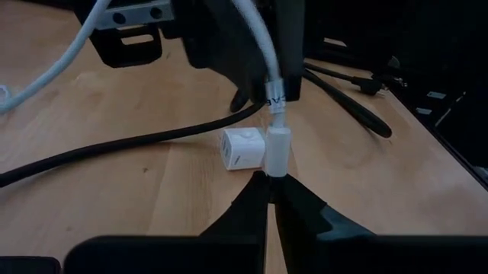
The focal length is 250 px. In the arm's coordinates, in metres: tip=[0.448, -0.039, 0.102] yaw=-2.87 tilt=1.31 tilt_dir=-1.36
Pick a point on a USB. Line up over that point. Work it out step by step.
USB: pixel (276, 148)
Going straight down, the gripper lands at: (268, 182)
Offset right in the image ≈ -0.004 m
Offset up in the image ≈ -0.004 m
Image right, in the arm's axes = (cos(yaw), sin(yaw)) = (cos(-2.87), sin(-2.87)) = (-0.963, -0.268)
Image up, in the arm's axes = (-sin(yaw), cos(yaw)) = (0.268, -0.963)
Move = offset right × image right + offset up × image up = -0.004 × (-0.963, -0.268) + (-0.004) × (0.268, -0.963) = (0.003, 0.005) m
New position = tip + move = (0.448, -0.039) + (0.003, 0.005) = (0.451, -0.034) m
Distance to move = √(0.003² + 0.005²) = 0.006 m
Lined up before the move (within 0.02 m)? 0.006 < 0.02, so yes
